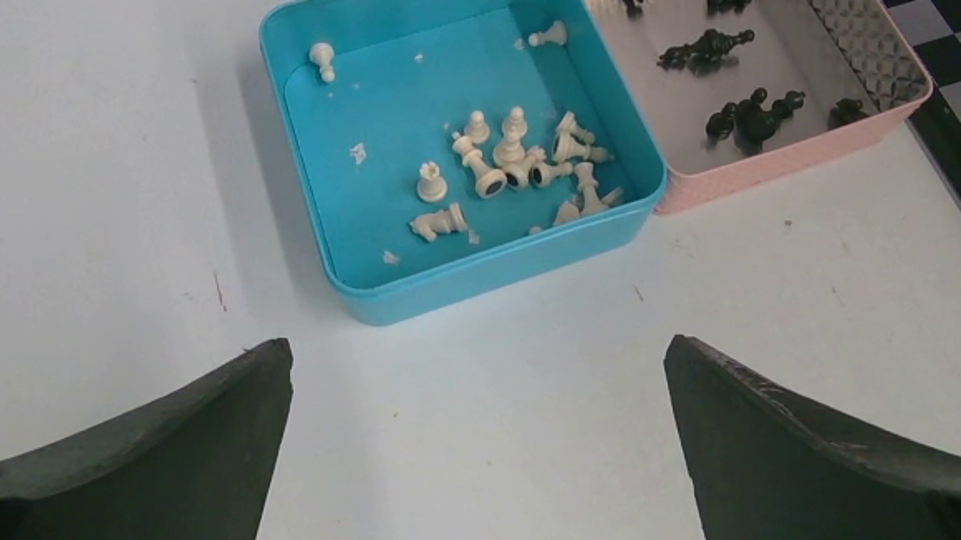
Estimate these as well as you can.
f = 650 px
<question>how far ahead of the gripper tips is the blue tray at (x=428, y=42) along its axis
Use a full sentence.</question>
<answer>Projected onto the approach axis, the distance from the fingertips to the blue tray at (x=428, y=42) comes to 0.30 meters.</answer>
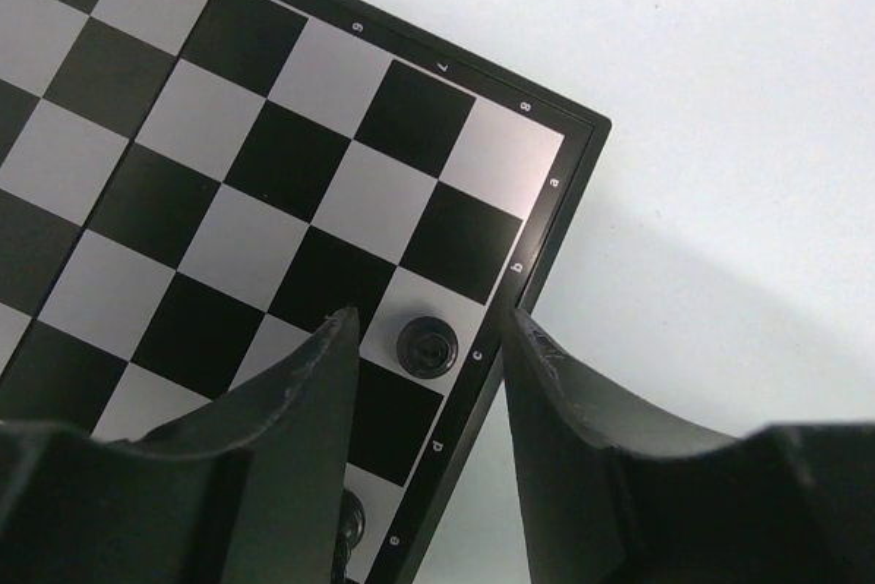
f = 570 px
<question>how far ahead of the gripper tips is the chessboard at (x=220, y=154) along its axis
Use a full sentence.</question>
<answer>Projected onto the approach axis, the distance from the fingertips to the chessboard at (x=220, y=154) comes to 0.06 meters.</answer>
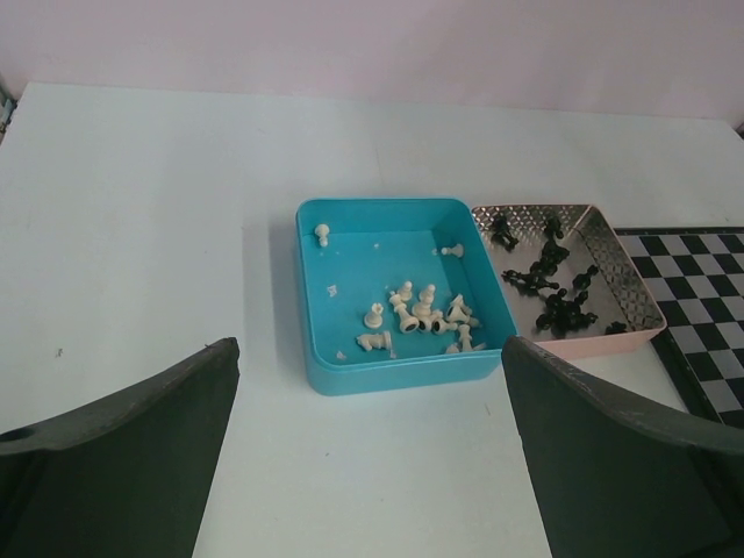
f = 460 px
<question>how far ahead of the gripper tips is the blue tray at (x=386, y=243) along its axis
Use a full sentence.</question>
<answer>Projected onto the approach axis, the distance from the fingertips to the blue tray at (x=386, y=243) comes to 0.28 meters.</answer>
